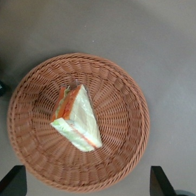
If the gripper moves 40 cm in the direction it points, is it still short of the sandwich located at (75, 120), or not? No
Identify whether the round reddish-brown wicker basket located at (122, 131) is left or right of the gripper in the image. Right for the round reddish-brown wicker basket located at (122, 131).
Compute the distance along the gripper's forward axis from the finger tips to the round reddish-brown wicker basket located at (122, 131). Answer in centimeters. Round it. Still 31 cm.
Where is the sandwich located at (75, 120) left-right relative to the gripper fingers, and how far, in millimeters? Maybe 37 mm left.
